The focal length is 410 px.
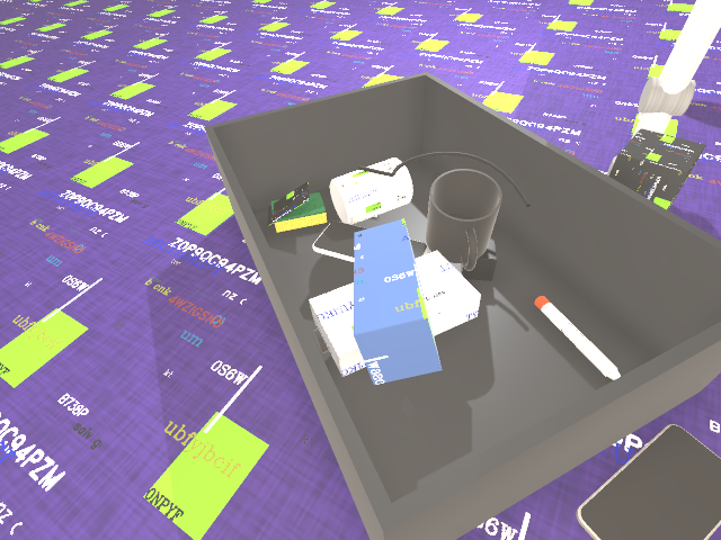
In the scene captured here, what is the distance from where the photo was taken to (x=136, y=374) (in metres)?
0.526

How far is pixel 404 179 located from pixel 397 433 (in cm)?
35.1

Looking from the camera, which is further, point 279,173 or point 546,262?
point 279,173

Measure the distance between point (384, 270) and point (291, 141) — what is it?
1.238 feet

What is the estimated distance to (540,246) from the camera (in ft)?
1.999

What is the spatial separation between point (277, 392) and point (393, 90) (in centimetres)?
53.8

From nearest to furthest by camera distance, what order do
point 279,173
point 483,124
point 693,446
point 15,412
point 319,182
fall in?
point 693,446 < point 15,412 < point 483,124 < point 279,173 < point 319,182

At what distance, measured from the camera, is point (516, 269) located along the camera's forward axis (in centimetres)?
61.2

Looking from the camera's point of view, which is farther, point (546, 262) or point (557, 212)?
point (546, 262)

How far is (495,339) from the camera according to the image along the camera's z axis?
52.7 centimetres

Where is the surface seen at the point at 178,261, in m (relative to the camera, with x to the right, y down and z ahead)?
(-0.298, -0.014, 0.673)

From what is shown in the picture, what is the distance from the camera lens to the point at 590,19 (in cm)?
143.6

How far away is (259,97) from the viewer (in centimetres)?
113.0

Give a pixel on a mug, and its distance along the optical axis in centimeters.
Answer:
(462,203), 58.3 centimeters

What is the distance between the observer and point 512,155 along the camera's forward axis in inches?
23.52

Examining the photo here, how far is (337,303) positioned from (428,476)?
0.658 ft

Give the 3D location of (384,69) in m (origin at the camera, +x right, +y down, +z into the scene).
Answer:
(0.072, -0.597, 1.222)

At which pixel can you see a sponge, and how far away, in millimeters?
[303, 215], 692 millimeters

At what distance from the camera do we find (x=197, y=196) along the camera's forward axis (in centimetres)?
80.5

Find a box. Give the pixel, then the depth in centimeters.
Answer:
[391, 306], 37.4 centimeters
